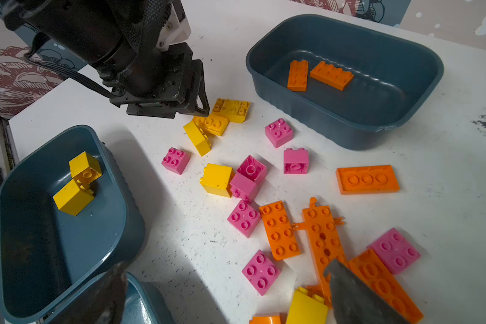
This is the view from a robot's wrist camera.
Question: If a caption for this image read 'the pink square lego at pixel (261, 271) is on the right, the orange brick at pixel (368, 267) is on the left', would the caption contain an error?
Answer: Yes.

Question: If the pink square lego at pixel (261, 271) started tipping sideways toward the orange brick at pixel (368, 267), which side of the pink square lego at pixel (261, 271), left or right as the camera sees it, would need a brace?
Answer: Right.

